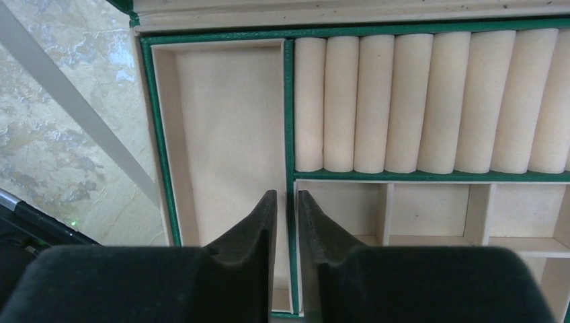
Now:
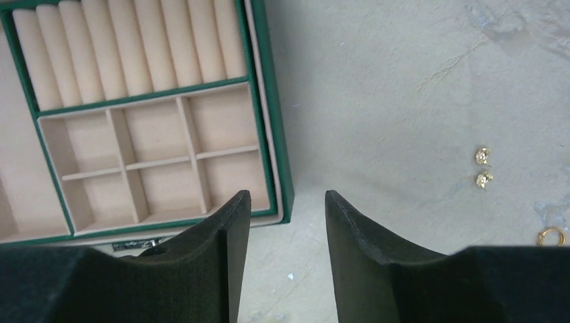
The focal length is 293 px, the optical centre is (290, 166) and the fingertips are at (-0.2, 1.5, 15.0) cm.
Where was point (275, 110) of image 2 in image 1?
out of view
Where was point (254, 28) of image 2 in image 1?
out of view
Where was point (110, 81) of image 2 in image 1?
[407, 150]
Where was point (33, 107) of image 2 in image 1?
[292, 165]
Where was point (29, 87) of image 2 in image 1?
[292, 139]
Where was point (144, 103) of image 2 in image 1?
[443, 183]
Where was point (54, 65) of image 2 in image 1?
[335, 117]
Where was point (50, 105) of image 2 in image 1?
[313, 166]
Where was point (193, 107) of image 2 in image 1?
[497, 192]
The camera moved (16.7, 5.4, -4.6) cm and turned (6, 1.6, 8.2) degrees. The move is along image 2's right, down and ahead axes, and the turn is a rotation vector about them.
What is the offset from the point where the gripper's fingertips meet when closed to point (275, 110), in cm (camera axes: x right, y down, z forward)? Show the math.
Same point in image 1: out of view, so can't triangulate
Depth by eye ≈ 19.1 cm
Right of the camera = (x − centre x) × depth ÷ focal length = (275 − 290) × 19.1 ÷ 293 = -1.0 cm
Down from the camera = (y − centre y) × depth ÷ focal length = (110 − 166) × 19.1 ÷ 293 = -3.7 cm
From the fingertips = (right, down, depth) − fingertips = (-1.0, -3.7, 19.1) − (-0.2, 1.5, 15.0) = (-0.8, -5.2, 4.1) cm
Between the fingers? no
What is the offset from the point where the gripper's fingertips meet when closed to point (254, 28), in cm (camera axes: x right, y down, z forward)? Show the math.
Same point in image 1: out of view, so can't triangulate
Depth by eye ≈ 17.3 cm
Right of the camera = (x − centre x) × depth ÷ focal length = (254 − 290) × 17.3 ÷ 293 = -2.1 cm
Down from the camera = (y − centre y) × depth ÷ focal length = (28 − 166) × 17.3 ÷ 293 = -8.1 cm
From the fingertips = (right, down, depth) − fingertips = (-2.1, -8.1, 17.3) − (-0.2, 1.5, 15.0) = (-1.9, -9.6, 2.3) cm
Between the fingers? no
